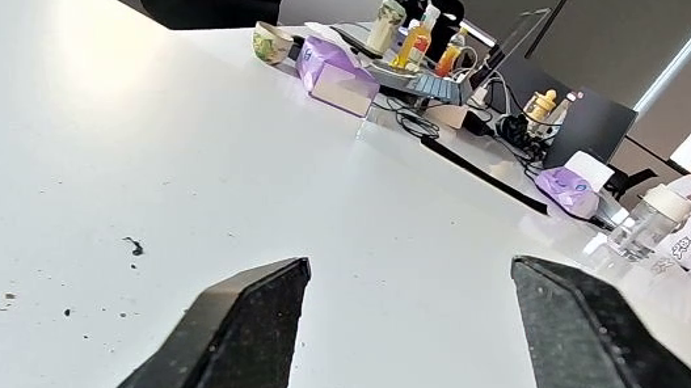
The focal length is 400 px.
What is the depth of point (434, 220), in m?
0.46
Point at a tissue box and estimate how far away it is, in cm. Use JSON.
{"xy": [332, 75], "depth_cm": 56.9}
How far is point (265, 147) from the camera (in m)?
0.39
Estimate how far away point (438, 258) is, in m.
0.39
